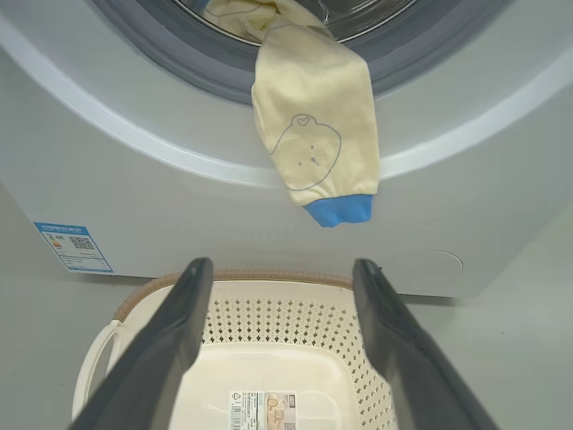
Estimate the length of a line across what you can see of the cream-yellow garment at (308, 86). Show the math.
True size ≈ 9.3 cm
Endpoints: (255, 112), (364, 61)
Size in pixels = √((364 − 255)² + (112 − 61)²) = 120 px
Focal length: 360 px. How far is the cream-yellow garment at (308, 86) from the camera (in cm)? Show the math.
Distance = focal length × true size / size in pixels = 360 × 9.3 / 120 = 27.9 cm
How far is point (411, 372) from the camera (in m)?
0.070
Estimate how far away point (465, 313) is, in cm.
52.1
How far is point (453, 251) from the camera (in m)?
0.423
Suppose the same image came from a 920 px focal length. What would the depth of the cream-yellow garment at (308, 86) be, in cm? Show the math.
Distance = focal length × true size / size in pixels = 920 × 9.3 / 120 = 71.3 cm
